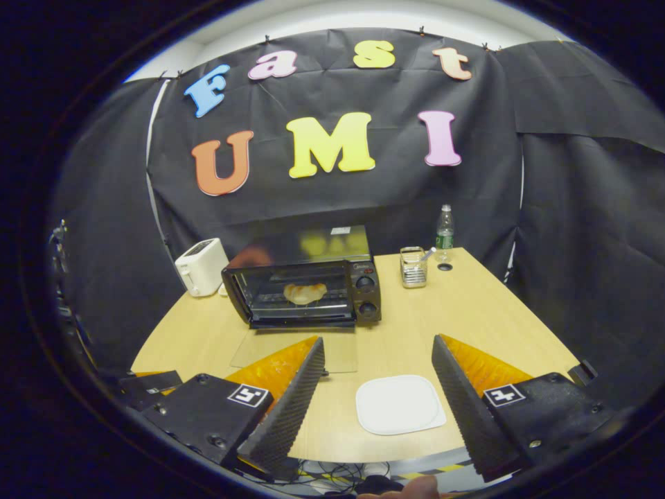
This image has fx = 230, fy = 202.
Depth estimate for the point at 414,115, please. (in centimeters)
76.5 centimeters
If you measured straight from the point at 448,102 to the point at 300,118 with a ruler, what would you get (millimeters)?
687 millimeters
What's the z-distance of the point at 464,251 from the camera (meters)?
0.759 meters
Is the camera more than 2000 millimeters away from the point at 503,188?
no
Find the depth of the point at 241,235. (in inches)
36.7 inches
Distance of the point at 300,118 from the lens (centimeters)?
80.1 centimeters
